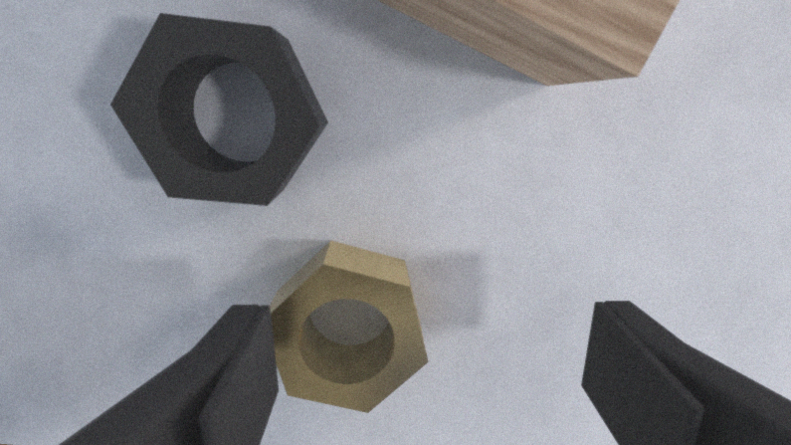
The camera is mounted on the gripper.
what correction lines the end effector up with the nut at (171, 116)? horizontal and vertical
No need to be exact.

0.06 m left and 0.05 m up, then it's aligned.

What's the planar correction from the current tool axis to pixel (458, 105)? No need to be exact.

Jog 0.01 m right and 0.05 m up.

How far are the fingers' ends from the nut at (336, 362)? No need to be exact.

0.04 m in a straight line.

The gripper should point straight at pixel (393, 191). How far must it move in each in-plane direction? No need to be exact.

Shift it 0.01 m left and 0.03 m up.

